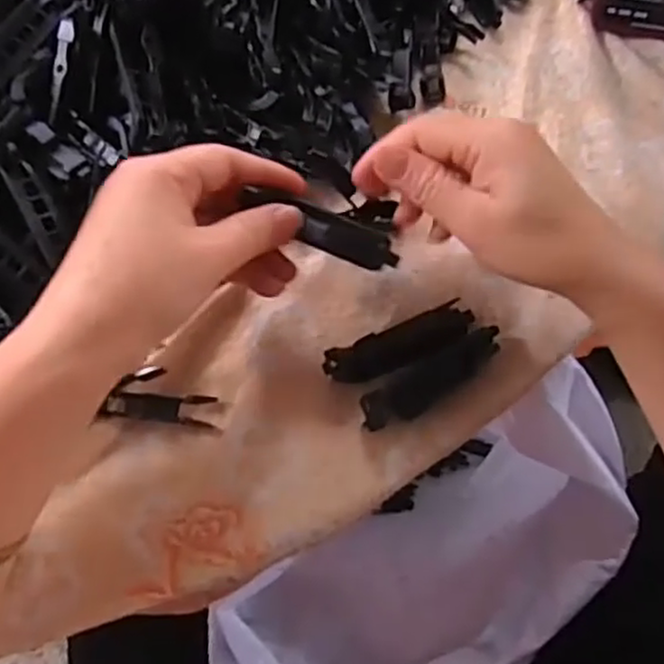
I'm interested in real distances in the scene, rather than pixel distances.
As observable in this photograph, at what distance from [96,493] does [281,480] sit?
0.080 metres

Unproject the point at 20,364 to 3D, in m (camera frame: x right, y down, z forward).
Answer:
(-0.107, 0.010, 0.249)

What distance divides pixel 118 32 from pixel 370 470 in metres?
0.249

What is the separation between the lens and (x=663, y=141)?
0.369m

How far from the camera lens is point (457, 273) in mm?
350

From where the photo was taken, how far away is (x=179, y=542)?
0.311 m

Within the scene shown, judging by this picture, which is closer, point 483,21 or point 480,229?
point 480,229

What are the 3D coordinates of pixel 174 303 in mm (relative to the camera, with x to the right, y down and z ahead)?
(-59, -12, 264)

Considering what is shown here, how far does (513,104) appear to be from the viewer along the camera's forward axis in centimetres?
38.1

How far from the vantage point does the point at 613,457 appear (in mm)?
513

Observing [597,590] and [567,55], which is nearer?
[567,55]

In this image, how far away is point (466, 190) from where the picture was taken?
0.279 m

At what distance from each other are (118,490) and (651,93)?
14.00 inches

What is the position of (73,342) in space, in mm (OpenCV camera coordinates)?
(-89, 2, 247)

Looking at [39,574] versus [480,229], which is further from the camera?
[39,574]

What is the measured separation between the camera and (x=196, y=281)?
0.269 metres

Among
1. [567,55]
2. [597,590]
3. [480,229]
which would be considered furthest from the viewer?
[597,590]

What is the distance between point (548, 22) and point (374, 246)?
216mm

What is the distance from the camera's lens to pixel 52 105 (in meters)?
0.342

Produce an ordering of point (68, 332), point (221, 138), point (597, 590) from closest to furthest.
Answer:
1. point (68, 332)
2. point (221, 138)
3. point (597, 590)

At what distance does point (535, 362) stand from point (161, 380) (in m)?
0.178

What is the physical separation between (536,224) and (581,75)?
0.177m

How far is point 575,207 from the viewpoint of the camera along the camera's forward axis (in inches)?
10.18
